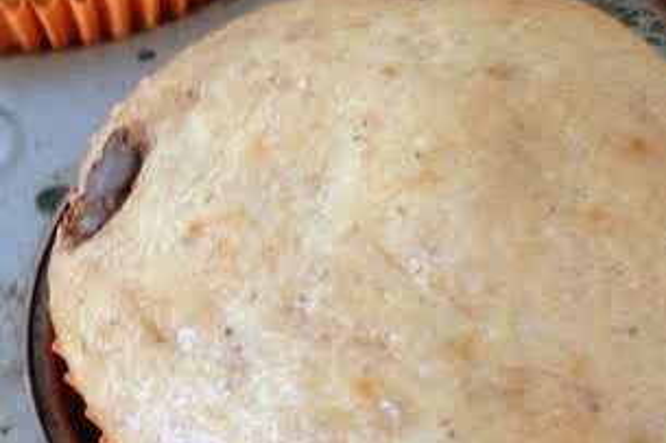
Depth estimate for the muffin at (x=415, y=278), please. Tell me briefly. About 185 millimetres.
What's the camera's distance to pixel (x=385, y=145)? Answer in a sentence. I'd say 193 millimetres.
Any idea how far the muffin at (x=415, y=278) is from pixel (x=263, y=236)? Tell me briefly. Roughly 16 millimetres.
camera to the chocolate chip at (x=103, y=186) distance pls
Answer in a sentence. The camera is 204 millimetres from the chocolate chip at (x=103, y=186).
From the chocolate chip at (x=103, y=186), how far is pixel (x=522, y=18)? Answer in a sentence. They're about 46 millimetres apart.
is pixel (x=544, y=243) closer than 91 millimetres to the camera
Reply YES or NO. NO.
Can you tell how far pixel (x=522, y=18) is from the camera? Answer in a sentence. The camera is 211 millimetres from pixel (x=522, y=18).
